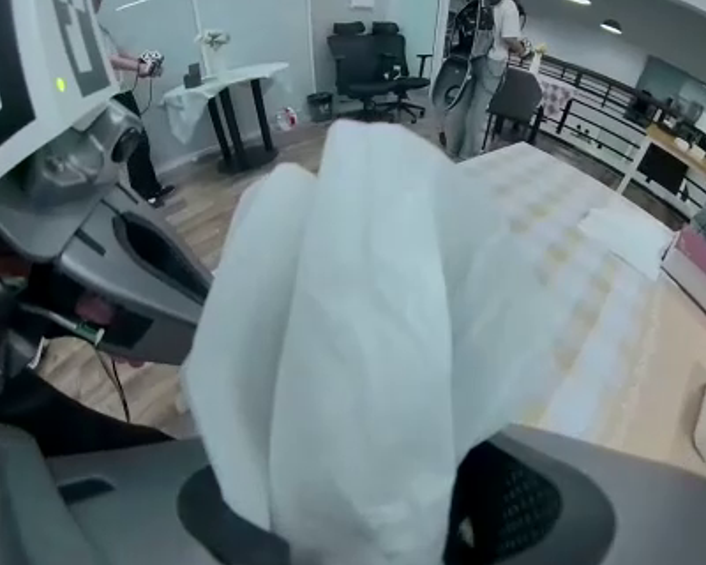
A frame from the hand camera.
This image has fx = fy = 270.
[INFO] point [168, 329] depth: 0.1 m.
[INFO] point [247, 143] depth: 2.5 m.
[INFO] point [285, 52] depth from viewpoint: 2.2 m.
[INFO] distance between point [429, 112] and point [560, 76]: 1.8 m.
[INFO] camera-to-point [560, 76] distance: 2.2 m.
